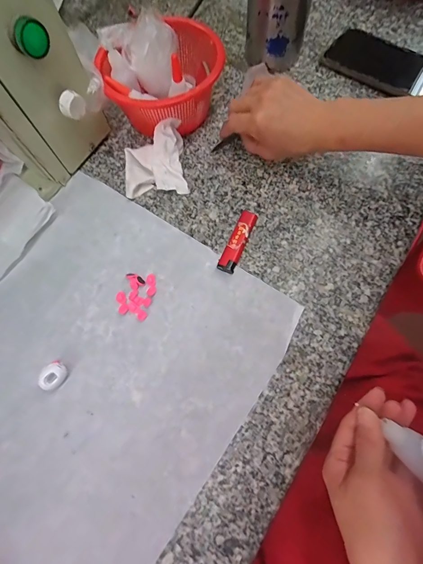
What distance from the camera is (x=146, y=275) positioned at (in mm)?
329

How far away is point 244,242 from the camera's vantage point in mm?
329

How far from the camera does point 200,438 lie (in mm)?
269

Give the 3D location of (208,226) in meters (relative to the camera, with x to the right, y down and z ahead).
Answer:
(-0.003, -0.065, 0.348)

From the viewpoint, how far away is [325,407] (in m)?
0.274

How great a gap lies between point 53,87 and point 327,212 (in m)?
0.321

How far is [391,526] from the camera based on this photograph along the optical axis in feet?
0.660

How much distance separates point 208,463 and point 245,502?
4.2 centimetres

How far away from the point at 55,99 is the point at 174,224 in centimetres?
17.5

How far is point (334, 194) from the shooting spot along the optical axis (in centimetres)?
35.4

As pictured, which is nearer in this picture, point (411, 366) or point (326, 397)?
point (326, 397)

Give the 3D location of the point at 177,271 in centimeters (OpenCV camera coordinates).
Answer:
(-3.8, -1.1, 32.7)

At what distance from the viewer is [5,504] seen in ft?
0.833

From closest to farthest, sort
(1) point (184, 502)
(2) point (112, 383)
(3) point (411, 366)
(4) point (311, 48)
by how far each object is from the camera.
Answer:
(1) point (184, 502), (2) point (112, 383), (3) point (411, 366), (4) point (311, 48)

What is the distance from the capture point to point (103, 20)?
501 mm

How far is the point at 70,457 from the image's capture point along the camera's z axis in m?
0.266

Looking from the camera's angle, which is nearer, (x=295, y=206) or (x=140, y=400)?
(x=140, y=400)

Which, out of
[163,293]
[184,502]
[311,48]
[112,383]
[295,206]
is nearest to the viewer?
[184,502]

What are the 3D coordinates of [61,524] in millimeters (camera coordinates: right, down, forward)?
(-125, 202, 249)

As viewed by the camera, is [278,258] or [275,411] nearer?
[275,411]

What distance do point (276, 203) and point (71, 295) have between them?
255 millimetres

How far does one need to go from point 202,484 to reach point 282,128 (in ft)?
1.147

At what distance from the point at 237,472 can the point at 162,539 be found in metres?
0.079
